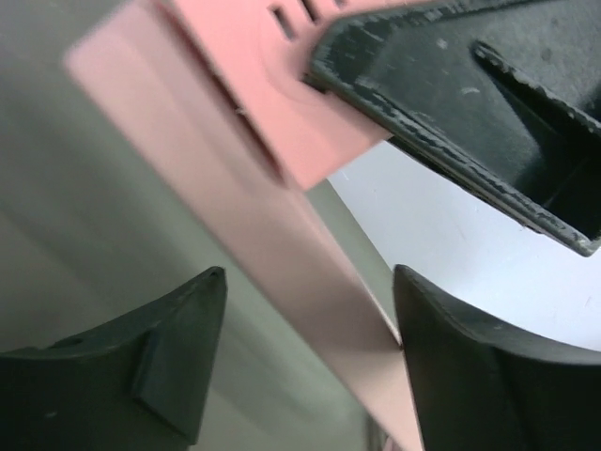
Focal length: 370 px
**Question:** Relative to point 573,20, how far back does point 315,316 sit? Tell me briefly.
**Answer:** Just about 3.3 cm.

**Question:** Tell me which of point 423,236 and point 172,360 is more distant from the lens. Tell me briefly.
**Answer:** point 423,236

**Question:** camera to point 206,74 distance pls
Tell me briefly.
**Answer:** 8.3 cm or so.

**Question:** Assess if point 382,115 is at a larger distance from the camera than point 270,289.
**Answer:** no

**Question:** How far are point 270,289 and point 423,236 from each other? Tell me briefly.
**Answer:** Roughly 49.9 cm.

